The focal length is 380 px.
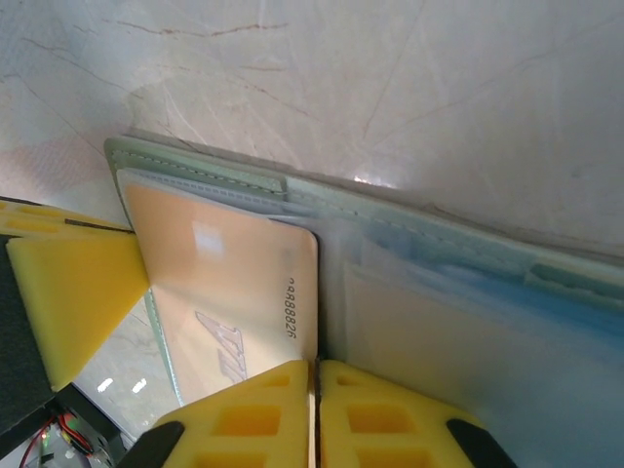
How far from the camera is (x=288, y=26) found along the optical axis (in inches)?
2.39

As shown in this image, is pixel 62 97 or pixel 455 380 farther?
pixel 62 97

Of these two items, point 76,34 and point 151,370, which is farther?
point 151,370

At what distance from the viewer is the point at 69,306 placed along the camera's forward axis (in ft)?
0.278

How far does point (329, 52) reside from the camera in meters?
0.059

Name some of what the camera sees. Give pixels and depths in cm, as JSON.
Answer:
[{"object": "card holder", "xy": [214, 174], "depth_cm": 8.2}, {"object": "tan card", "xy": [225, 283], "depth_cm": 9.2}]

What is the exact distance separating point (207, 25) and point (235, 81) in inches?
0.42

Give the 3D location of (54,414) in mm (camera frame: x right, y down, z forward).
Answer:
(-208, 147, 312)

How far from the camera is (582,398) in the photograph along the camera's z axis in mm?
60

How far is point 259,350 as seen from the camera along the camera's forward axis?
3.83 inches

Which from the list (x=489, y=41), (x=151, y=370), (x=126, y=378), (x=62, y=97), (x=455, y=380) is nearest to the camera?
(x=489, y=41)

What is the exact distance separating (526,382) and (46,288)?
0.094m

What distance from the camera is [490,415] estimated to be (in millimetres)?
71

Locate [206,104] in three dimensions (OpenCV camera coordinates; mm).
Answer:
(-21, -27, 78)

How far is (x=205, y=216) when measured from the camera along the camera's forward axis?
0.281 feet

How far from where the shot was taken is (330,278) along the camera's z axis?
76mm

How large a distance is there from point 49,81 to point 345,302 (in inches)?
4.07

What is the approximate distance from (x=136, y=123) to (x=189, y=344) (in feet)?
0.217
